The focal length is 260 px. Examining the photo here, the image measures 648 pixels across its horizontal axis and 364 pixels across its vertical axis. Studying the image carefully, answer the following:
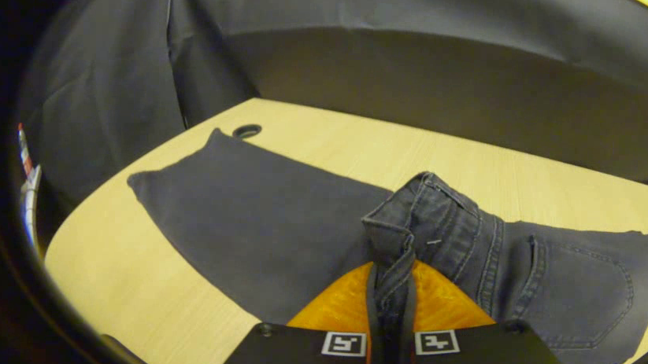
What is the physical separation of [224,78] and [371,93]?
392mm

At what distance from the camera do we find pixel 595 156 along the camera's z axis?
0.22 m

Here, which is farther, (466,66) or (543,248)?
(466,66)

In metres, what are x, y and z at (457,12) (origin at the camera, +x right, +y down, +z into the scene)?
(0.142, -0.225, 0.200)

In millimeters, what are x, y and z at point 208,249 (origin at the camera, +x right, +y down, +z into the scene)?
(-125, 81, 239)

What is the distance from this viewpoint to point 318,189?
0.950ft

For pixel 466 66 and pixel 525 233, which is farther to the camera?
pixel 466 66

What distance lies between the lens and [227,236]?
24.9 cm

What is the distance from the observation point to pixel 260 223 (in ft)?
0.84

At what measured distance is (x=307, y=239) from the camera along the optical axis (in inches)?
9.25

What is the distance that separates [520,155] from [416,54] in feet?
0.79

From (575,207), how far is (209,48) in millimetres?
811

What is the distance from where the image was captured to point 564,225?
193 mm

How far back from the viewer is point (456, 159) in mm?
316

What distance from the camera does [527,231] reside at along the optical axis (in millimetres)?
185

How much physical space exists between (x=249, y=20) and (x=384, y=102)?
330mm

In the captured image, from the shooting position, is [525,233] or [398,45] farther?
[398,45]

